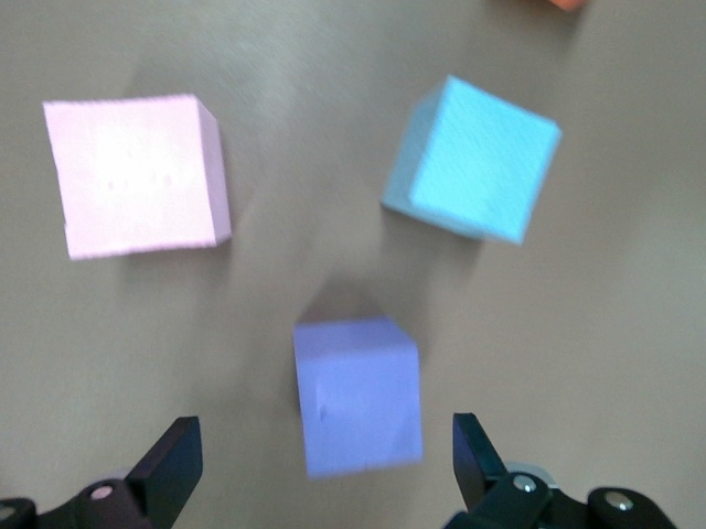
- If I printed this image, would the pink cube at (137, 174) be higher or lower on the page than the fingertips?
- higher
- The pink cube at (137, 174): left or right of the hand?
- left
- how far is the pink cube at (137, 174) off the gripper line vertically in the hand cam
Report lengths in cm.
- up 9.6 centimeters
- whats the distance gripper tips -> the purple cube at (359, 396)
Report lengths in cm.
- ~4.5 centimeters
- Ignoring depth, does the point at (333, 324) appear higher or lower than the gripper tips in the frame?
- higher
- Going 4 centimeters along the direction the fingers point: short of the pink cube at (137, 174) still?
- no
